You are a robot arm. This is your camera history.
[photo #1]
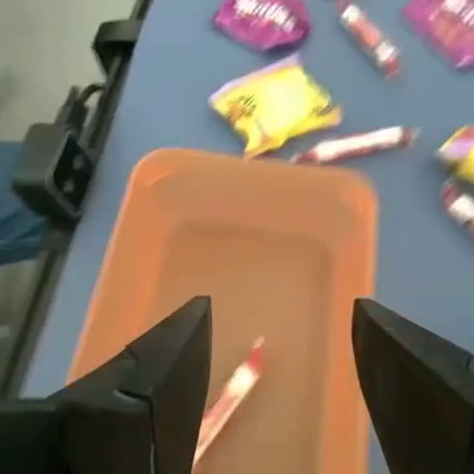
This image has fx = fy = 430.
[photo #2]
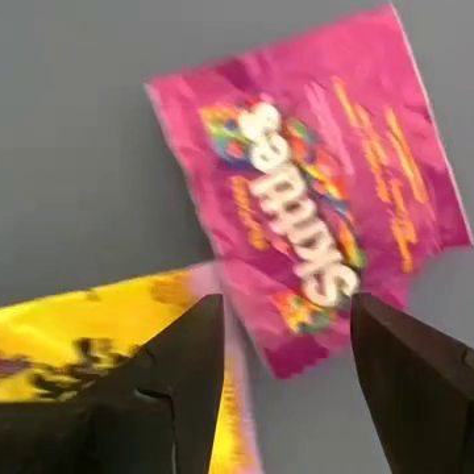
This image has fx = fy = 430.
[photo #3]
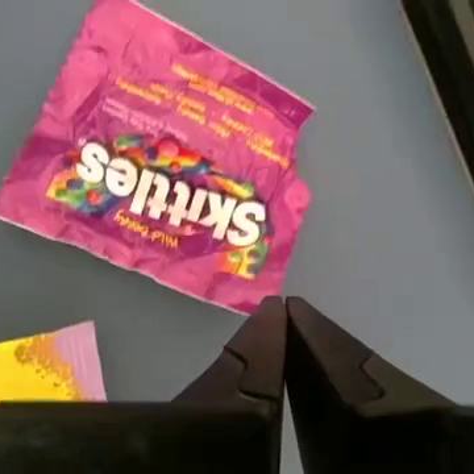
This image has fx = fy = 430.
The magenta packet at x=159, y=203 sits 5.0 centimeters from the gripper's fingertips.
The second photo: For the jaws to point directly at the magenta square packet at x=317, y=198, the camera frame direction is up.
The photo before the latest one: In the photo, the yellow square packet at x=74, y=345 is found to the left of the gripper.
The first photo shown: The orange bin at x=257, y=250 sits 27.3 centimeters from the camera.
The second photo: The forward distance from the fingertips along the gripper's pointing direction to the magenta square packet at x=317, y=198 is 1.6 centimeters.
